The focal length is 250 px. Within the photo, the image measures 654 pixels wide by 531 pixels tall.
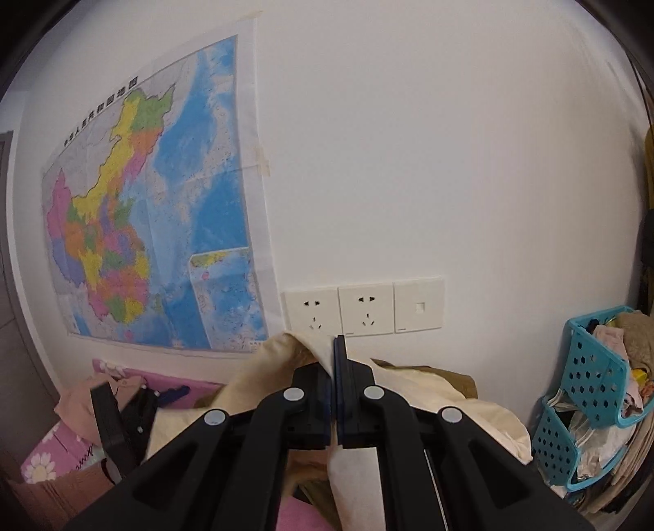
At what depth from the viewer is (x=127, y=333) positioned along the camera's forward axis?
0.47m

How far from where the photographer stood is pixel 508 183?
0.30 metres

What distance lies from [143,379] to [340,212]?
2.031 feet

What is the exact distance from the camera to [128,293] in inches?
17.02

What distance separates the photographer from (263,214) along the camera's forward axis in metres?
0.36

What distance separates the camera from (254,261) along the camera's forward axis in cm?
38.6

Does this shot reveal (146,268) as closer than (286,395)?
No

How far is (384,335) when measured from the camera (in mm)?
393

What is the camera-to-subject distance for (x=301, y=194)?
1.111 ft

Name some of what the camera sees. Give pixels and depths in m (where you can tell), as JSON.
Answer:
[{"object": "tan garment", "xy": [449, 392]}, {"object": "wall sockets", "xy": [363, 311], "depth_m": 0.381}]

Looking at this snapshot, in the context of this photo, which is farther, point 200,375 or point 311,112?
point 200,375

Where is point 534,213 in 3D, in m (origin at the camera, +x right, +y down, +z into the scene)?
(0.342, -0.111, 0.304)

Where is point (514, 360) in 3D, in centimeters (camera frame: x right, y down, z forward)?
(37.4, 16.2, 38.5)

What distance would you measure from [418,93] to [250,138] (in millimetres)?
258

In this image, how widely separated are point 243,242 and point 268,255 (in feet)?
0.16

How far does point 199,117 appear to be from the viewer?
1.026ft

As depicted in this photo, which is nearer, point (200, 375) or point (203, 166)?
point (203, 166)

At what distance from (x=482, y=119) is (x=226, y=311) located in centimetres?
53.8
